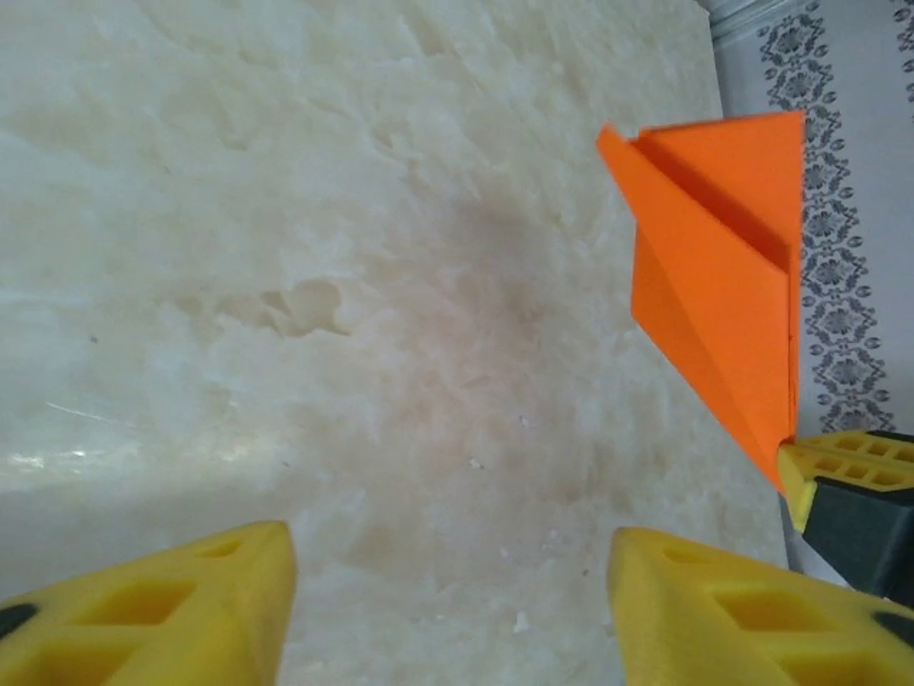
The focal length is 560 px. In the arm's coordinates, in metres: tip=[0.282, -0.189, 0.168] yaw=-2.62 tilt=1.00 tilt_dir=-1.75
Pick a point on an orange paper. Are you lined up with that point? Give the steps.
Orange paper: at (711, 192)
Going straight down, the gripper lands at: (148, 514)
Offset right in the picture ≈ 0.166 m
Offset up in the picture ≈ 0.135 m
Picture right, in the arm's axes = (cos(yaw), sin(yaw)) = (cos(-2.62), sin(-2.62)) = (-0.867, -0.498)
Picture up, in the arm's axes = (-sin(yaw), cos(yaw)) = (0.498, -0.867)
Move = offset right × picture right + offset up × picture up = 0.166 × (-0.867, -0.498) + 0.135 × (0.498, -0.867) = (-0.077, -0.200) m
Target = tip + move = (0.282, -0.189) + (-0.077, -0.200) = (0.205, -0.389) m
Distance to move = √((-0.077)² + (-0.200)²) = 0.214 m
Lined up (within 0.02 m)? 0.214 ≥ 0.02, so no
